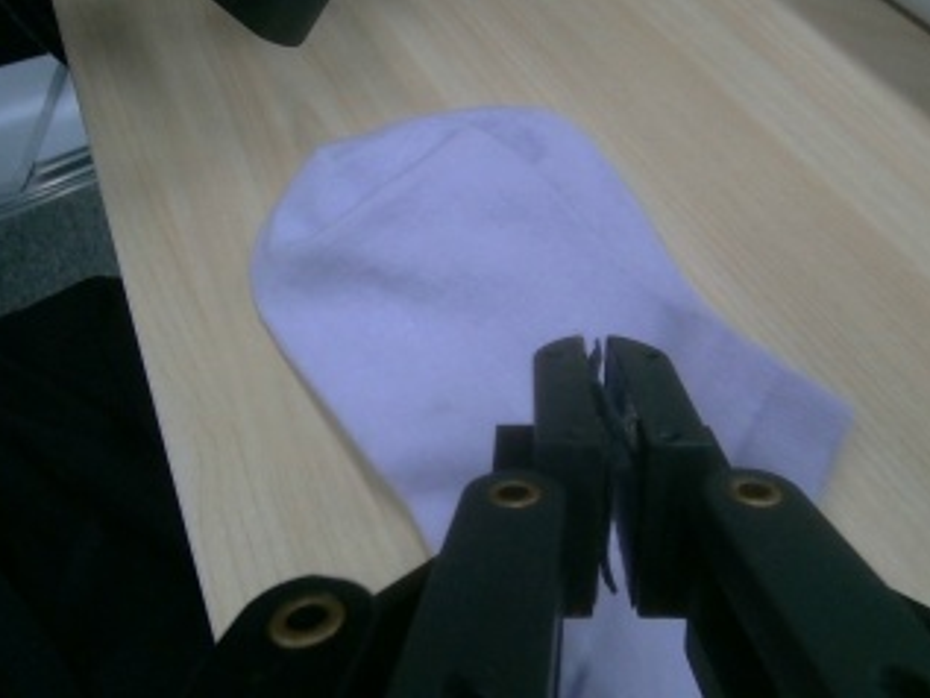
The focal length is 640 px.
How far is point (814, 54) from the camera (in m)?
0.215
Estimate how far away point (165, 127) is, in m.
0.207
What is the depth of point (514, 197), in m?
0.187
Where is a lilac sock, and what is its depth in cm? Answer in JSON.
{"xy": [503, 288], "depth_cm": 17.1}
